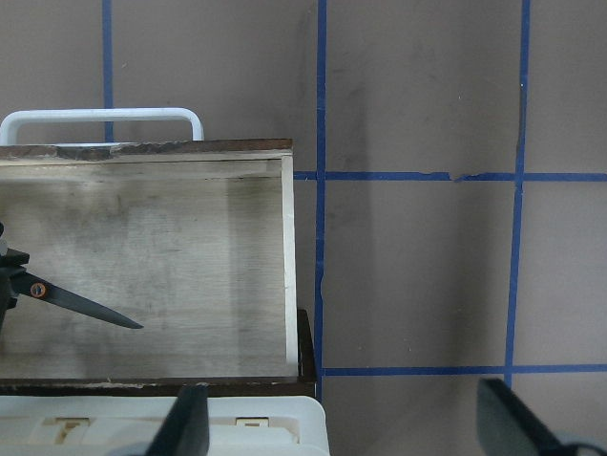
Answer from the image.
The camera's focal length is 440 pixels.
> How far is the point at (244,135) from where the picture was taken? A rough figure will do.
Close to 20 in.
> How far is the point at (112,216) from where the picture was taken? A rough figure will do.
Close to 16 in.
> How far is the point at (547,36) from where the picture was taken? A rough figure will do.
Close to 20 in.
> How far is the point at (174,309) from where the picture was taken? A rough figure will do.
Close to 16 in.
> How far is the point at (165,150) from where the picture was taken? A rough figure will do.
Close to 14 in.
